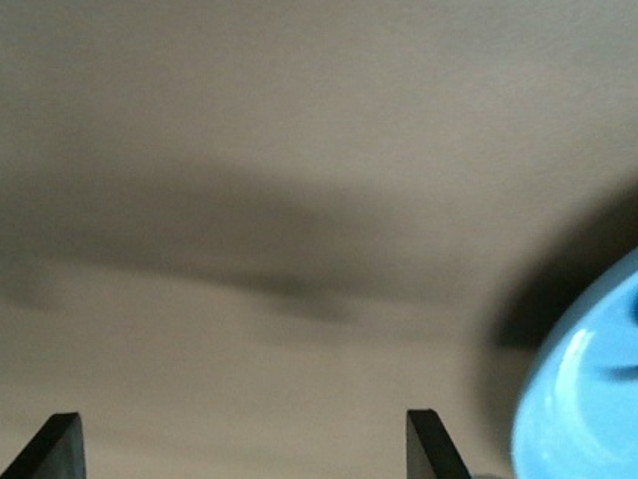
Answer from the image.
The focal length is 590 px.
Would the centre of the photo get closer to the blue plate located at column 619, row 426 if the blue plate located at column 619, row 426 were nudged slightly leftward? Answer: yes
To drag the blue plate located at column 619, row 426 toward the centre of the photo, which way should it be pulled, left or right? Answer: left
